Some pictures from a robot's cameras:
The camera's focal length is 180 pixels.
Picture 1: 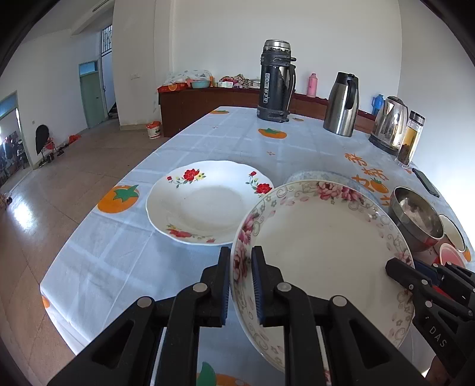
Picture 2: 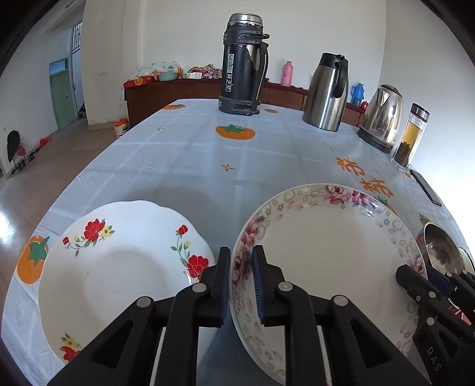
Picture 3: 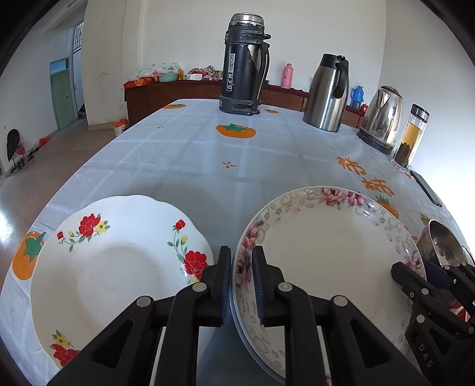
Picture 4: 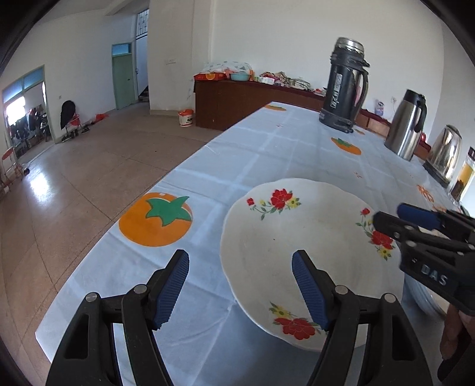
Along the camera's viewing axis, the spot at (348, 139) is 17.1 inches out.
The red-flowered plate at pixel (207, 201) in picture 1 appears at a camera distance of 10.4 inches.
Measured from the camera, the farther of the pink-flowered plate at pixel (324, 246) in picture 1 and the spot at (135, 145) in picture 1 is the spot at (135, 145) in picture 1.
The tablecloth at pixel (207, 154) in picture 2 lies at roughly 11.6 inches from the camera.
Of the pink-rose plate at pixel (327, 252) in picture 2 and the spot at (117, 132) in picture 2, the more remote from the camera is the spot at (117, 132) in picture 2.
